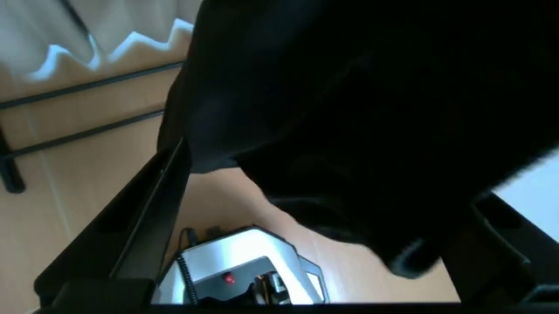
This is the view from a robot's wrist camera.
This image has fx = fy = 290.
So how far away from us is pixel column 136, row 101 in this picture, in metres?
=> 1.085 m
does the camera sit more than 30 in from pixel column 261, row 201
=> yes
